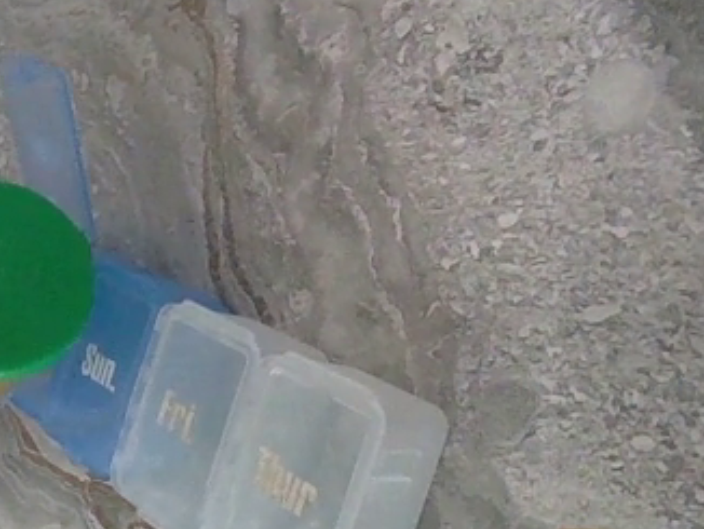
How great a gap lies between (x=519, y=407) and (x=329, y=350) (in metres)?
0.042

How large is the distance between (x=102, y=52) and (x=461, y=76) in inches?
4.61

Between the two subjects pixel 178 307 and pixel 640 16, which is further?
pixel 178 307

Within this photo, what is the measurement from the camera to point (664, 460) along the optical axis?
123mm

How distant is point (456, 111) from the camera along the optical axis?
0.153 meters

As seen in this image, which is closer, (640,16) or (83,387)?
(640,16)

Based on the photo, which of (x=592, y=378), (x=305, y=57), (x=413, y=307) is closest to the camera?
(x=592, y=378)

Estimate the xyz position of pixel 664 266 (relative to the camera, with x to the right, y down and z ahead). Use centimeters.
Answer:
(4.7, 0.0, 12.6)

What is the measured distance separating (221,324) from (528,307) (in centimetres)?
5.4

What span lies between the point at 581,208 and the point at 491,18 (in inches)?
1.57

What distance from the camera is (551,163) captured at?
0.140 m

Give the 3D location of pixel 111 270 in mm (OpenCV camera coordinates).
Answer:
(-50, 1, 174)

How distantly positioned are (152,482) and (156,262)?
0.061 m

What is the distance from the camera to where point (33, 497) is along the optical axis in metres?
0.225

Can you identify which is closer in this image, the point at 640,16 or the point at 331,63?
the point at 640,16

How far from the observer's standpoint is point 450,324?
14.9cm

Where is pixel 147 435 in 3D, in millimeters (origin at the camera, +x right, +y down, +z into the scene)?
(-39, 32, 160)

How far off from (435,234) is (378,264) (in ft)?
0.044

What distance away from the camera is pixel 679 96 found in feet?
0.419

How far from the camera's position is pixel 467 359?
0.479 ft

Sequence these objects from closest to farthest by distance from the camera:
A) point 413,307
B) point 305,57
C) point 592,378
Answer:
1. point 592,378
2. point 413,307
3. point 305,57

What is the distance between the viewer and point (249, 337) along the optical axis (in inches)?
5.88

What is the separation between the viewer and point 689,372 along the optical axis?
12.2 cm
